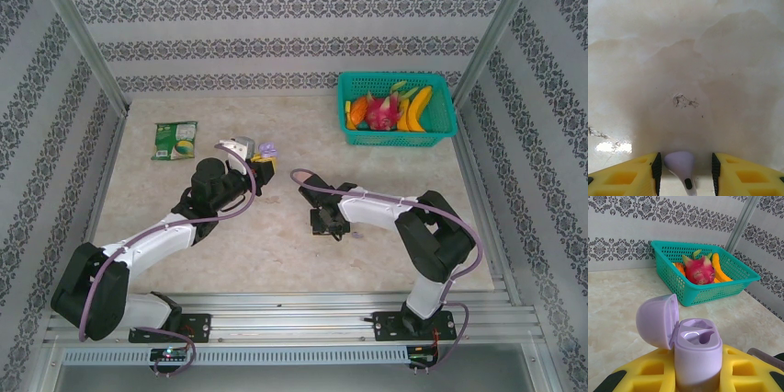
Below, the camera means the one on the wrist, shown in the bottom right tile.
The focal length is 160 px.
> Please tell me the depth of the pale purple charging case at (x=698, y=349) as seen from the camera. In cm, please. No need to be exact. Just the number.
6
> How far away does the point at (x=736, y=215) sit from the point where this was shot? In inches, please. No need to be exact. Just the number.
28
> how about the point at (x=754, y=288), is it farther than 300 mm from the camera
yes
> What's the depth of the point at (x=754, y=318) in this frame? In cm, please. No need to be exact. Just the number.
55
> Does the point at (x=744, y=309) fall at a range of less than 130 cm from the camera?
yes
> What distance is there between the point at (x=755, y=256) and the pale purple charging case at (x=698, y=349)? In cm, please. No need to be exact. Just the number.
75
